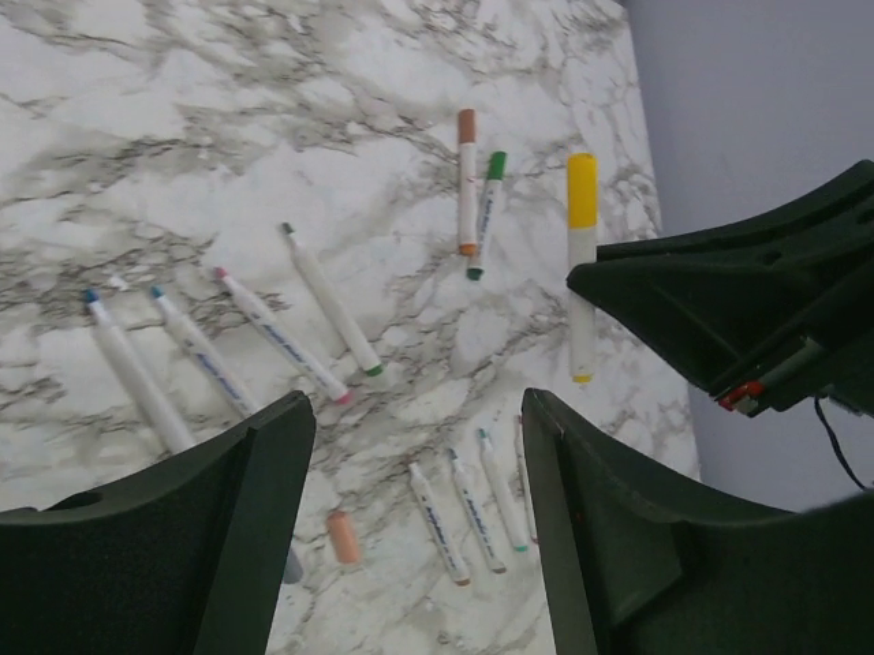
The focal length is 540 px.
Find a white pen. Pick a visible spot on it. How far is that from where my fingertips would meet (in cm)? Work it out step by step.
Where the fingertips would meet: pixel (415, 401), depth ≈ 14.9 cm
White pen: pixel (247, 300), depth ≈ 29.9 cm
Forward = object depth - fingertip depth = 29.9 - 14.9 = 15.0 cm
Right of the fingertips ≈ -10.1 cm
Down from the fingertips ≈ -3.7 cm
Straight-line distance = √(forward² + right² + down²) = √(15.0² + (-10.1)² + (-3.7)²) = 18.5 cm
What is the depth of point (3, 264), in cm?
23.2
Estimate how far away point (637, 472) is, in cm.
8.7
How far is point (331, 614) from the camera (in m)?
0.33
